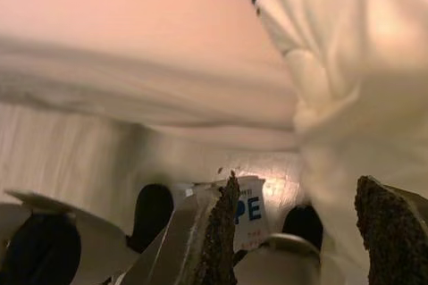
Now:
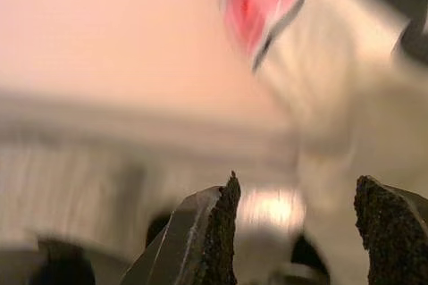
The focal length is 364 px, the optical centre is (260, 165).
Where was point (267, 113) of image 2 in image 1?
[265, 62]
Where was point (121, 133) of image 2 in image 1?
[111, 82]
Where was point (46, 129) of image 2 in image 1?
[31, 76]
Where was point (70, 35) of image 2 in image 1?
out of view
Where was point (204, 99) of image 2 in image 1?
[198, 45]
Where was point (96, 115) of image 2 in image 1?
[84, 60]
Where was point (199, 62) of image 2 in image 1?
[194, 5]
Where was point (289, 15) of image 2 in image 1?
out of view
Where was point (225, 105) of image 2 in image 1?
[221, 52]
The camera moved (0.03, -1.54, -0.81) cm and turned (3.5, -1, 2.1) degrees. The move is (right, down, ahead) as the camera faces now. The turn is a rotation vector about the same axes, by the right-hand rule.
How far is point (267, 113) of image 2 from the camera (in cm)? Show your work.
Match in image 1: (265, 62)
Lens distortion: small
Corrected for the turn = (265, 62) rotated by (-3.5, 1, -2.1) degrees = (268, 85)
Disparity in y = 85 - 113 = -28 px
Pixels from centre = 85 - 165 = -80 px
Depth = (focal length · move down - pixels from centre · move ahead) / disparity = (364 · (-1.54) - (-80) · (-0.81)) / (-28) = (-560.56 - 64.8) / (-28) = -625.36 / (-28) = 22.3 cm
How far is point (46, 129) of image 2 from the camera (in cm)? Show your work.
Match in image 1: (31, 76)
Lens distortion: small
Corrected for the turn = (31, 76) rotated by (-3.5, 1, -2.1) degrees = (40, 108)
Disparity in y = 108 - 129 = -21 px
Pixels from centre = 108 - 165 = -57 px
Depth = (focal length · move down - pixels from centre · move ahead) / disparity = (364 · (-1.54) - (-57) · (-0.81)) / (-21) = (-560.56 - 46.17) / (-21) = -606.73 / (-21) = 28.9 cm
